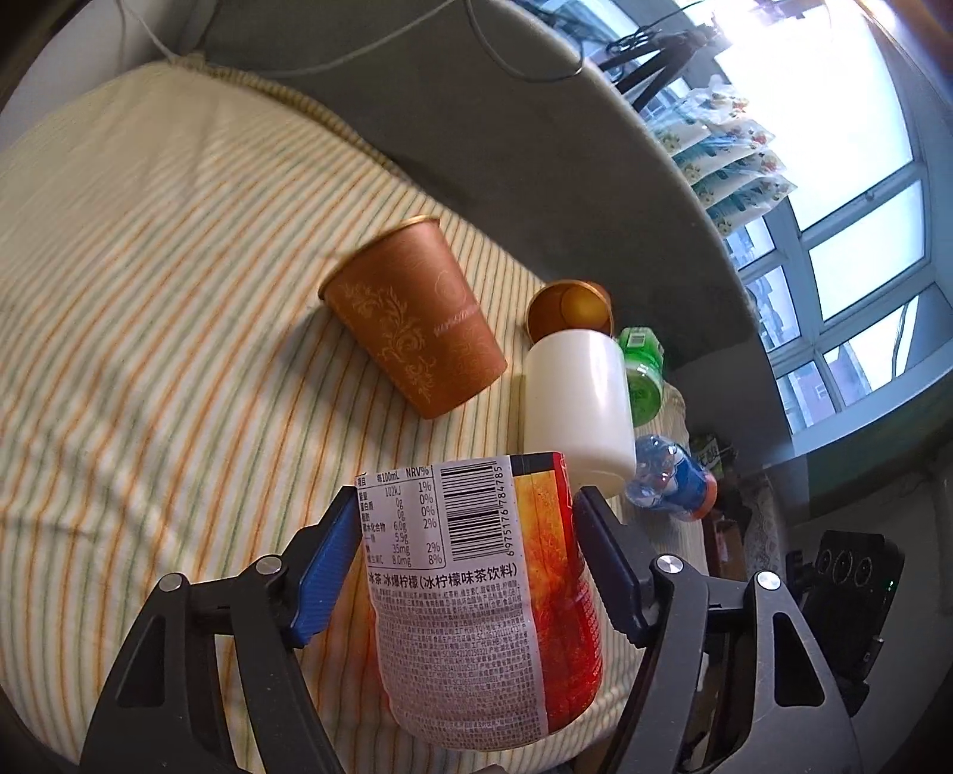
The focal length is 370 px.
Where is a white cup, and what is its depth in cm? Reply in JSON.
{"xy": [577, 412], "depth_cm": 20.0}
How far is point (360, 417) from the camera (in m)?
0.173
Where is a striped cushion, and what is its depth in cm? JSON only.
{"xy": [186, 406], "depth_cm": 11.7}
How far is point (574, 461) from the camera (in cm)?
18.8
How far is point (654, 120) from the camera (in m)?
0.397
